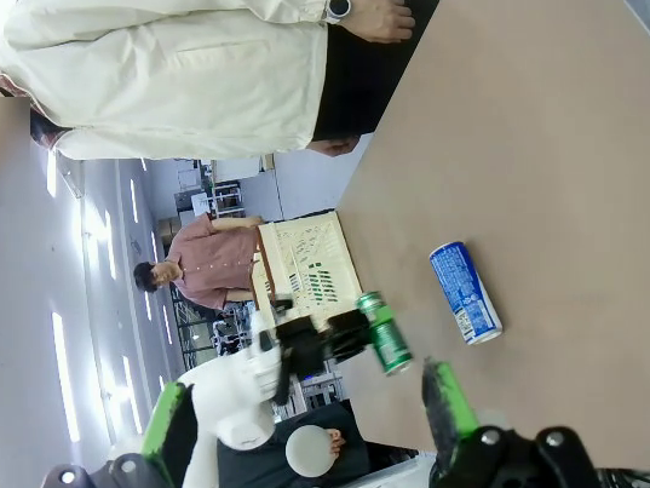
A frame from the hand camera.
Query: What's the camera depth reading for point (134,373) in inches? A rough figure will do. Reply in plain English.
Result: The distance from the camera to point (134,373) is 167 inches.
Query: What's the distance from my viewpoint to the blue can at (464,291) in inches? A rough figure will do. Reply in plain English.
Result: From the lens, the blue can at (464,291) is about 21 inches away.
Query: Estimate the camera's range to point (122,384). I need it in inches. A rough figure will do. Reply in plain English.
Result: The camera is separated from point (122,384) by 158 inches.
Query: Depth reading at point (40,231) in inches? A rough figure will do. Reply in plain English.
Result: Looking through the camera, point (40,231) is about 125 inches away.
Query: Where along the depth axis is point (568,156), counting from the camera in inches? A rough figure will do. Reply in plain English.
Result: Point (568,156) sits 15 inches from the camera.
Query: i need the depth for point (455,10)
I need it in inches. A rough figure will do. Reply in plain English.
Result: Measured from the camera, point (455,10) is 19 inches away.
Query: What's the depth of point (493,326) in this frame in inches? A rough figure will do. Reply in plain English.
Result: Point (493,326) appears at a camera distance of 20 inches.
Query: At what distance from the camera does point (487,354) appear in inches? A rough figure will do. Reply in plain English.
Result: Point (487,354) is at a depth of 23 inches.
